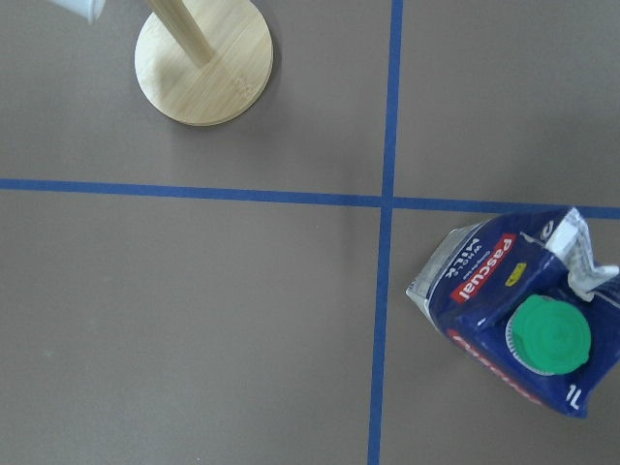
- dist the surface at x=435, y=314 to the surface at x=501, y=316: 6 cm
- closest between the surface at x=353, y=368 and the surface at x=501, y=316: the surface at x=501, y=316
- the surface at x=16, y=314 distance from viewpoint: 42 cm
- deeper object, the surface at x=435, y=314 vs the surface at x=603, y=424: the surface at x=603, y=424
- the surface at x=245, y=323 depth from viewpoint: 40 cm
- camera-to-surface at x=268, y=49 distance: 40 cm
